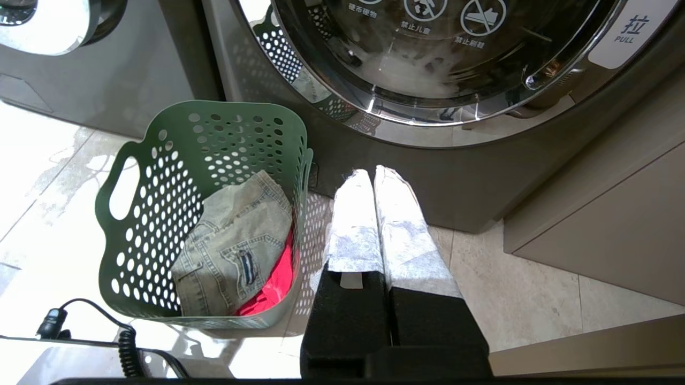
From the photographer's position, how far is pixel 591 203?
635 millimetres

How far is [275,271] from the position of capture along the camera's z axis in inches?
26.97

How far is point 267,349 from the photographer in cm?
70.8

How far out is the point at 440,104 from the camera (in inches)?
21.93

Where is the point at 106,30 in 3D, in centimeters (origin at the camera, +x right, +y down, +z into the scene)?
(-42.3, -28.4, 61.9)

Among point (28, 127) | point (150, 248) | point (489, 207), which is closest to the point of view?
point (150, 248)

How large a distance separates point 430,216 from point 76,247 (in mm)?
812

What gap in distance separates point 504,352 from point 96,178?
3.188ft

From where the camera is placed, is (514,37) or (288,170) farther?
(288,170)

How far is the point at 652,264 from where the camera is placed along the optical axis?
0.75 meters

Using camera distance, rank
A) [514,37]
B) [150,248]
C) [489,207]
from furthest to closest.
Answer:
[489,207] > [150,248] > [514,37]

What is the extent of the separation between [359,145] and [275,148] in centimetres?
18.0

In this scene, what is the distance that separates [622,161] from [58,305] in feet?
3.54

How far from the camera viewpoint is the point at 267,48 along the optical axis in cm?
54.4

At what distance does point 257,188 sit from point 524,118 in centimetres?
50.8

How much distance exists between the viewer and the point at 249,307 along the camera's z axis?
682 mm

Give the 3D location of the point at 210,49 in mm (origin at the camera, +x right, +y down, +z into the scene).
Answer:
(-254, -268, 663)

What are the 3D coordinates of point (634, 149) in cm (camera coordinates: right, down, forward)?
(45.2, -6.4, 54.1)

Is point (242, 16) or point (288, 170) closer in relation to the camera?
point (242, 16)

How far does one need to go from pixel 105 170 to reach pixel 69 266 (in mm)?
248

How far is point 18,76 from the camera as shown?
796mm

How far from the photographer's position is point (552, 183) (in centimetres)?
71.4

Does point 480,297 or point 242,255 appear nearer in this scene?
point 242,255
